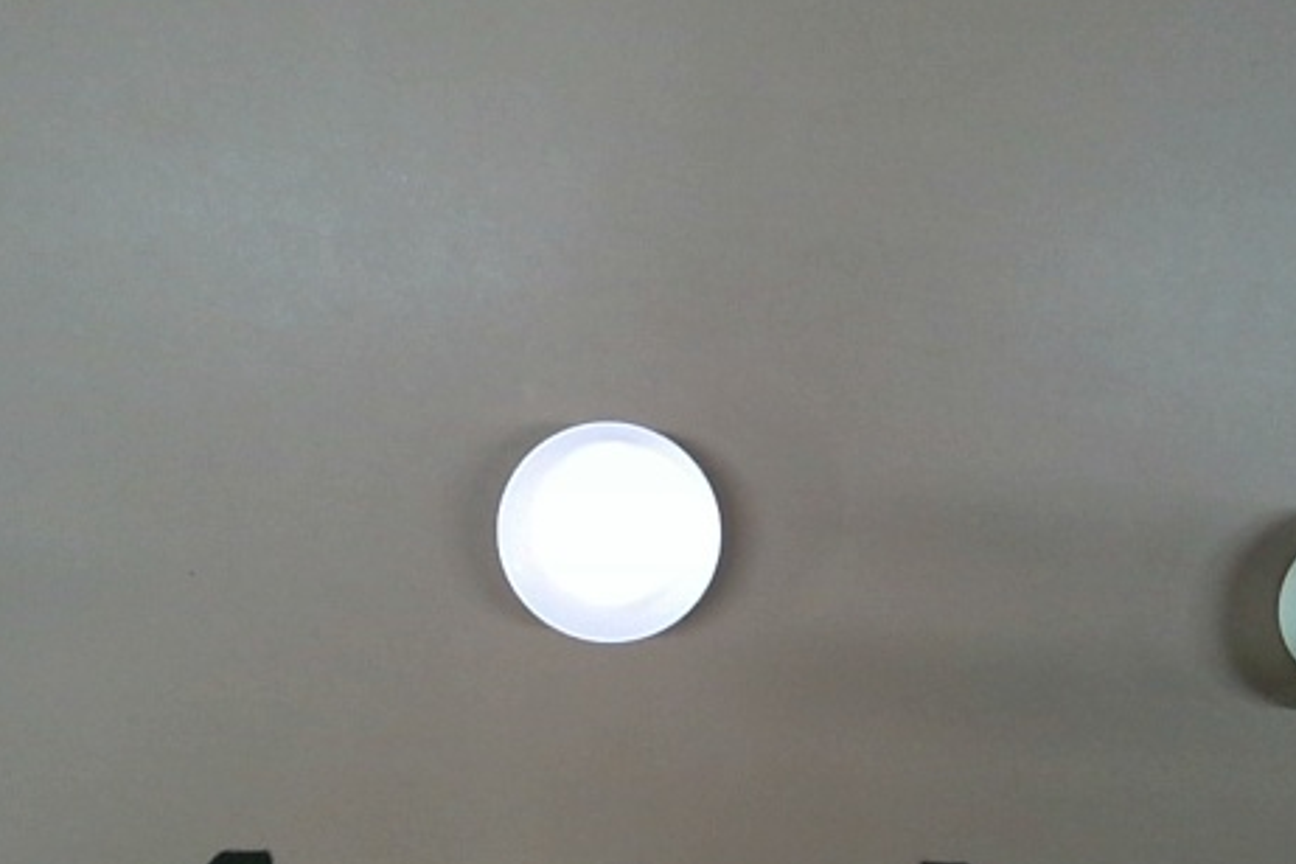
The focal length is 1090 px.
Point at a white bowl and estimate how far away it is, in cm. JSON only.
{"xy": [610, 509], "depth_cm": 62.3}
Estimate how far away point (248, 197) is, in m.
0.60
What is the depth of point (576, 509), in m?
0.62
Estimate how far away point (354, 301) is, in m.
0.61
